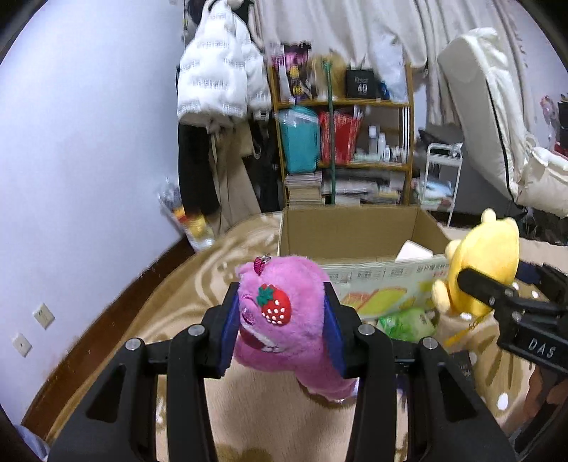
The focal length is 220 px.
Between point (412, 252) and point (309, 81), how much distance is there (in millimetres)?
1016

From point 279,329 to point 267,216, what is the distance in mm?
570

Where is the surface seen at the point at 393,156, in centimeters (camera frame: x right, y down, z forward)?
(60.2, -40.2, 101.1)

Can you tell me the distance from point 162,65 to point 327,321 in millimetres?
1432

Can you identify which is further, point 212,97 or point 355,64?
point 355,64

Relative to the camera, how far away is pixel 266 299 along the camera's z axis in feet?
0.296

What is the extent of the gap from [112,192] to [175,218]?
1.215 feet

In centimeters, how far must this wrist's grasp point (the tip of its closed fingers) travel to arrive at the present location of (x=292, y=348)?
4.1

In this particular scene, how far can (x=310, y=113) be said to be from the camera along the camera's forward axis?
3.086ft

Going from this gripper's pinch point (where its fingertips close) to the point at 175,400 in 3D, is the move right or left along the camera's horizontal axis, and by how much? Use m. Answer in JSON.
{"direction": "left", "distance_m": 0.029}

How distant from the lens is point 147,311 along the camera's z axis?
41.4 cm

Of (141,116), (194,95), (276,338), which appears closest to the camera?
(276,338)

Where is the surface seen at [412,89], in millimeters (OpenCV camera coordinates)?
(626, -675, 736)

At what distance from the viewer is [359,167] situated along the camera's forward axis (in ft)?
3.516

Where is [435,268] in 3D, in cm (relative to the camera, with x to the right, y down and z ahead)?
(19.3, 4.6, 22.2)

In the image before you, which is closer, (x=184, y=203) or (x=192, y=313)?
(x=192, y=313)

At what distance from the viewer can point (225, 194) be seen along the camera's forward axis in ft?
3.670

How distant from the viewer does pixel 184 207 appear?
1.022 metres

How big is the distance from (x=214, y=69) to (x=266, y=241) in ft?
2.213

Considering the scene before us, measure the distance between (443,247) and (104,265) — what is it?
1198mm

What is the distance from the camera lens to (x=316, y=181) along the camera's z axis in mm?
1098

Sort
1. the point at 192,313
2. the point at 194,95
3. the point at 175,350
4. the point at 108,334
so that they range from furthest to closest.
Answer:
the point at 108,334
the point at 194,95
the point at 192,313
the point at 175,350

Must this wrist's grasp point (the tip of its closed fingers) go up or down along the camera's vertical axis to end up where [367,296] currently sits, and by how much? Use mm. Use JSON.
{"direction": "down", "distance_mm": 45}

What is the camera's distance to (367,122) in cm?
110.8

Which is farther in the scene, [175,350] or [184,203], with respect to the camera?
[184,203]

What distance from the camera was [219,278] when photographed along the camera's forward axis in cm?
41.3

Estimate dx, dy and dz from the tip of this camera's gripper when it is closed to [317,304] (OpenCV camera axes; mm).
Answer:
(18, 0, -30)
